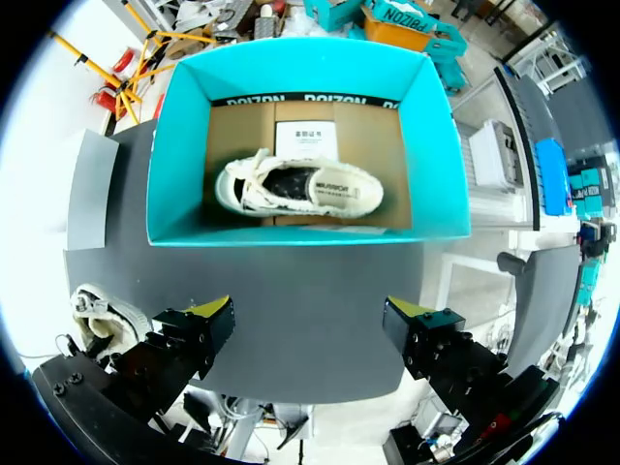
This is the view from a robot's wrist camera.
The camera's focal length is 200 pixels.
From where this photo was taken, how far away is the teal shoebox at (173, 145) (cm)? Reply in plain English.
The teal shoebox at (173, 145) has a depth from the camera of 23.5 centimetres.

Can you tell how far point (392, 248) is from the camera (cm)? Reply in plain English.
The distance from the camera to point (392, 248) is 35.1 centimetres.

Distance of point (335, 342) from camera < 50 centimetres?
Yes.

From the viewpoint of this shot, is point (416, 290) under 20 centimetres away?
No.

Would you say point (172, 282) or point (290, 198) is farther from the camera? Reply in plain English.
For point (172, 282) versus point (290, 198), the deeper object is point (172, 282).

